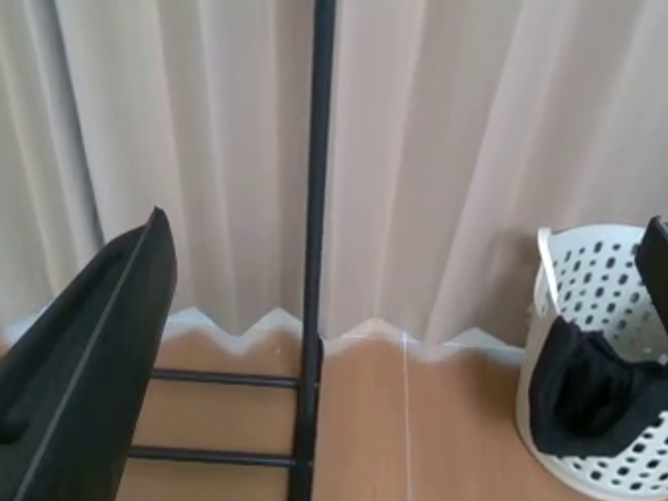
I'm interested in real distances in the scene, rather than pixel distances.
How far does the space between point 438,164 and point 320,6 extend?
0.434m

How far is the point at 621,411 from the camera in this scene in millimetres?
802

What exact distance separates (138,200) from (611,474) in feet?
2.847

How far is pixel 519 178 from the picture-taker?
1047mm

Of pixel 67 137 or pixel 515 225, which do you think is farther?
pixel 515 225

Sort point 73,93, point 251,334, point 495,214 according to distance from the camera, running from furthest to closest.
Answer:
point 251,334 → point 495,214 → point 73,93

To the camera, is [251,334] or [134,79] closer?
[134,79]

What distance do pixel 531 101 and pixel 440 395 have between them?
1.844 ft

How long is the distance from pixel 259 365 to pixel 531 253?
54.4cm

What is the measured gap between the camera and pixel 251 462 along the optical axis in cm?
104.2

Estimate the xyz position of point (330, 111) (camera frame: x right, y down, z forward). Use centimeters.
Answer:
(-0.2, -15.6, 72.6)

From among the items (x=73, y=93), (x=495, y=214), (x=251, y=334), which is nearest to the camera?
(x=73, y=93)

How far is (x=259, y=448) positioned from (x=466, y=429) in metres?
0.368

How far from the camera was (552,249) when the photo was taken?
1.036 meters

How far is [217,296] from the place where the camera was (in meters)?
1.189

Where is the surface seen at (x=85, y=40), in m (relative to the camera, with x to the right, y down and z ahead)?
(-0.329, -0.279, 0.873)

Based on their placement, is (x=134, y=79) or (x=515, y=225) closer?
(x=134, y=79)

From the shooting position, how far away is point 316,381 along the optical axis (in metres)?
1.023

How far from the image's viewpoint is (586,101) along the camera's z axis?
3.039 ft

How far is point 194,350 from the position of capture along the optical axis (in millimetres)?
1240

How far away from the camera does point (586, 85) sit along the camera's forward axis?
3.001 ft

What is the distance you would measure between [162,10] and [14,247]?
529 millimetres

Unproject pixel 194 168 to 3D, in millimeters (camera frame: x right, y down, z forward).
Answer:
(-219, -129, 1030)
